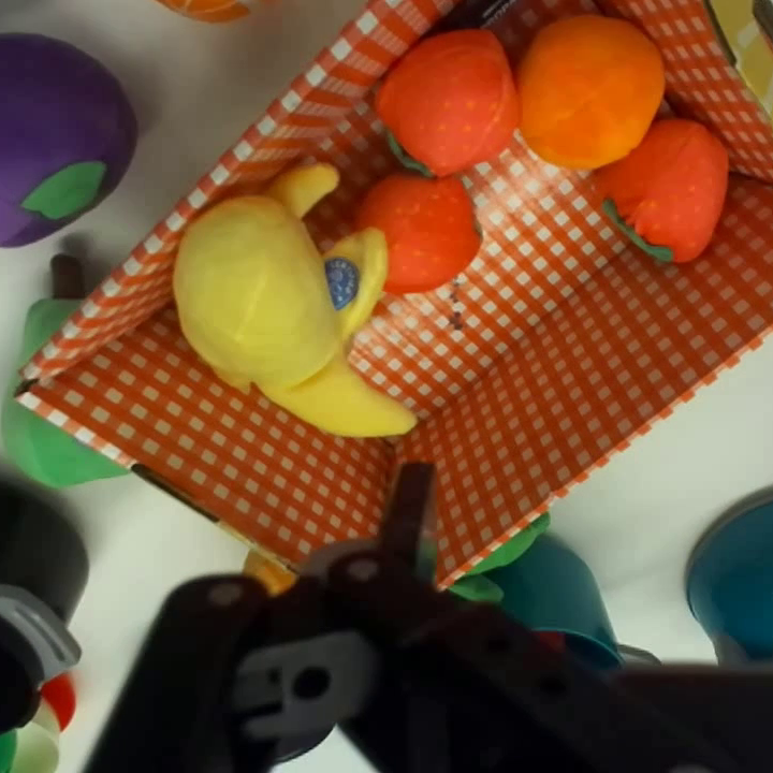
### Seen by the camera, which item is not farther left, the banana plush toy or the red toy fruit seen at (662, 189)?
the red toy fruit

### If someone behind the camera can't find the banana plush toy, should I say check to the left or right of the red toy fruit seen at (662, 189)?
left

